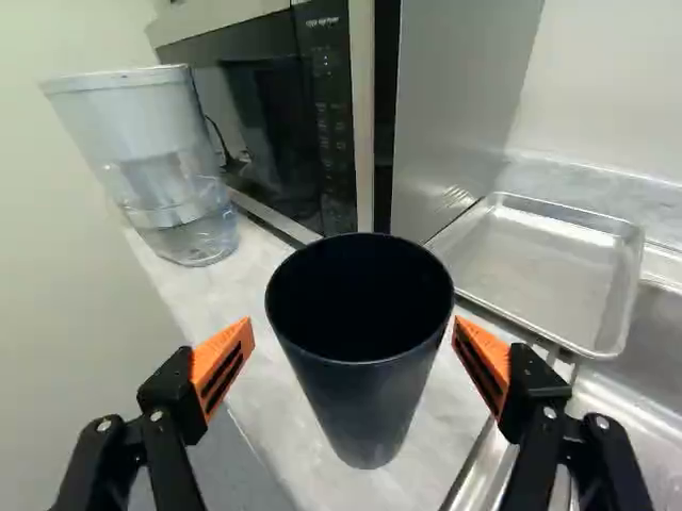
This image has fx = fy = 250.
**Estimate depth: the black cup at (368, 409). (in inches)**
Approximately 4.4in.

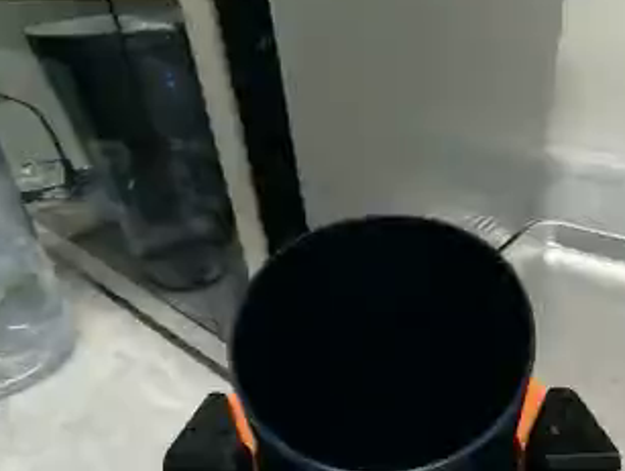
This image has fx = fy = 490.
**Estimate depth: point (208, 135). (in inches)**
Approximately 10.2in.

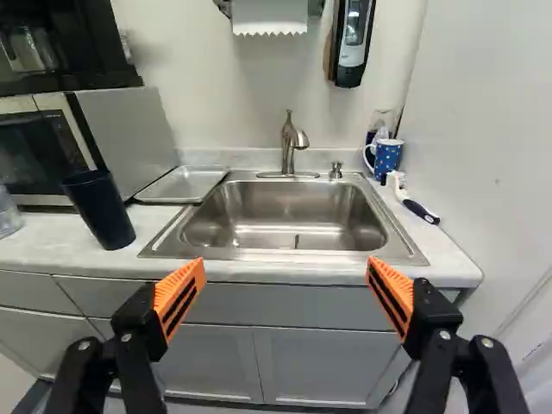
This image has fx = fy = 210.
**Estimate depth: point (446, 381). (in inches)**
Approximately 3.3in.

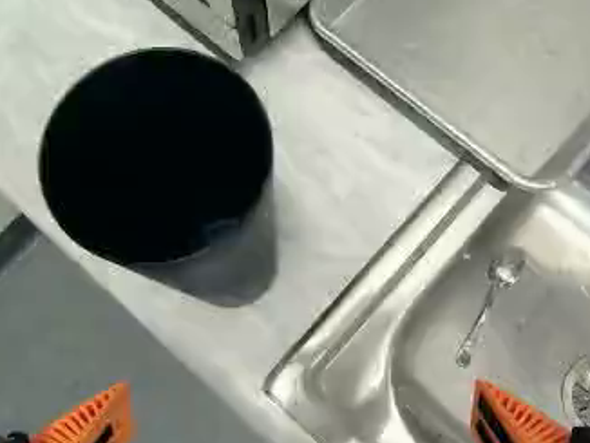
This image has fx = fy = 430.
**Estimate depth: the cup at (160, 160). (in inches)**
Approximately 9.6in.

